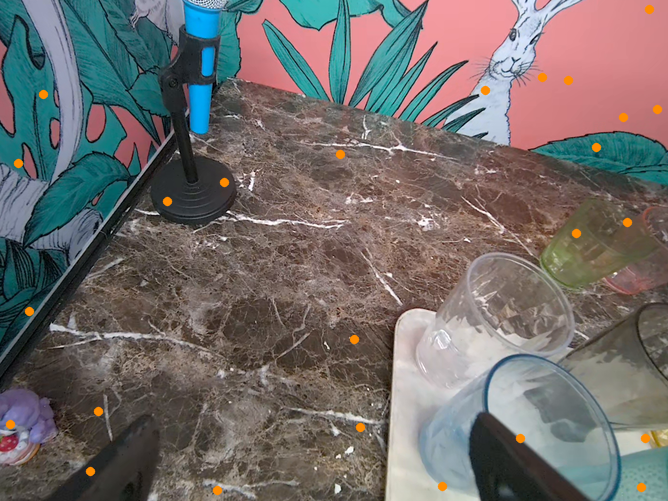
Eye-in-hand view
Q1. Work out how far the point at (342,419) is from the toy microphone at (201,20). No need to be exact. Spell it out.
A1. fifteen inches

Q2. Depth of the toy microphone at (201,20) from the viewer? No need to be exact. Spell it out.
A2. twelve inches

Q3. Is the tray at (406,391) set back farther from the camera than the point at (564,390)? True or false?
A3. true

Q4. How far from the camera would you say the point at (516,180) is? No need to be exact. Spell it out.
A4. twenty-three inches

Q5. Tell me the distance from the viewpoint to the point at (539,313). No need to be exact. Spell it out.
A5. eleven inches

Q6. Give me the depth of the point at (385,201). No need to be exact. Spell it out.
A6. twenty inches

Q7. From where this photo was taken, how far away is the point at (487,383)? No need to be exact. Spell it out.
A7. nine inches

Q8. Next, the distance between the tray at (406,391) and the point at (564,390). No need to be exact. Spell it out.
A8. six inches

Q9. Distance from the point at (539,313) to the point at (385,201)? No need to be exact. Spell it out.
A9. eleven inches

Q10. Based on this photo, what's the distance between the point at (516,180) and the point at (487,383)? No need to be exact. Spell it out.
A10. nineteen inches

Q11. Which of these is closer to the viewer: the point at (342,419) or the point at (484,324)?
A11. the point at (484,324)

